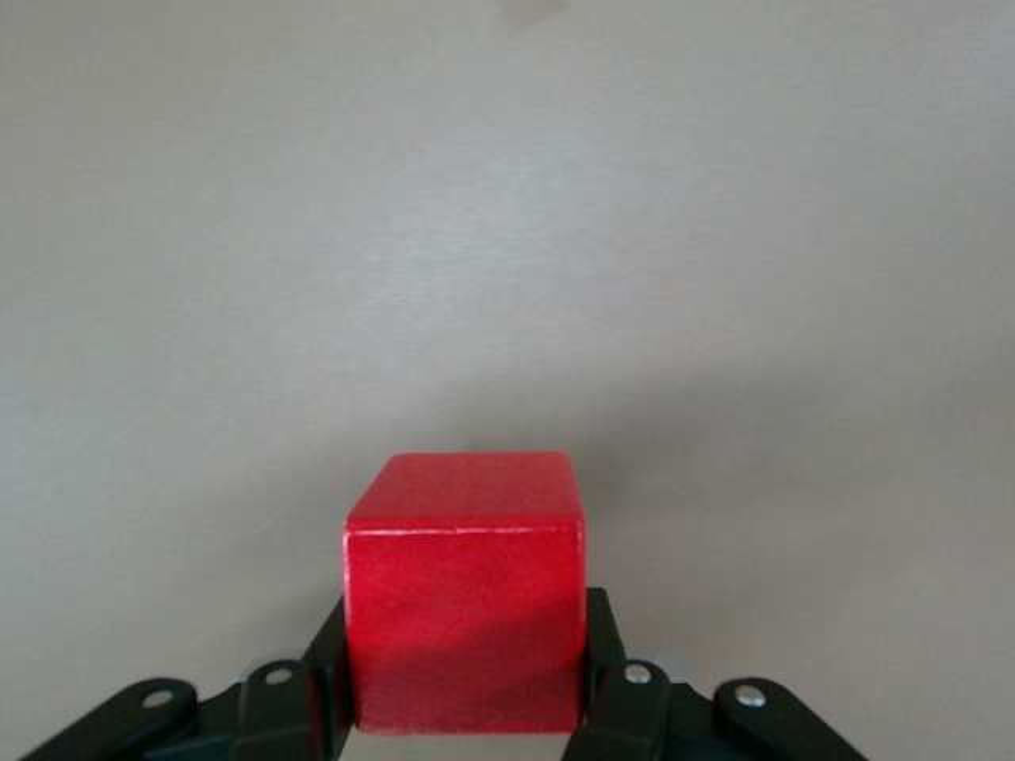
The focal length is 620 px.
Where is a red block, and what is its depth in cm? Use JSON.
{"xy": [463, 546], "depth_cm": 11.1}
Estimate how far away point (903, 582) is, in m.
0.24
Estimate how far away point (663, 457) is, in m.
0.23
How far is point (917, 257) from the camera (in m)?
0.23
